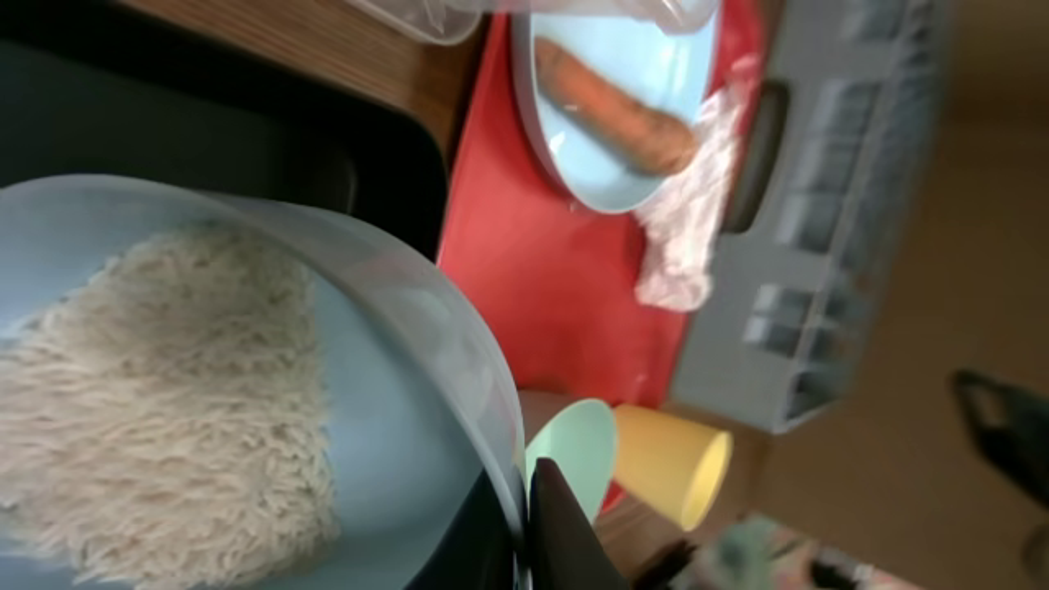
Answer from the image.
The carrot @ x=643, y=131 or the plate @ x=658, y=64, farther from camera?
(a) the plate
(b) the carrot
(a)
Jaw opening for the carrot @ x=643, y=131?
(a) 13 mm
(b) 25 mm
(b)
Depth estimate for the rice @ x=169, y=494, please.
(a) 102 mm
(b) 177 mm
(a)
How far does the plate @ x=658, y=64 sit from the rice @ x=169, y=494?
(a) 589 mm
(b) 329 mm
(b)
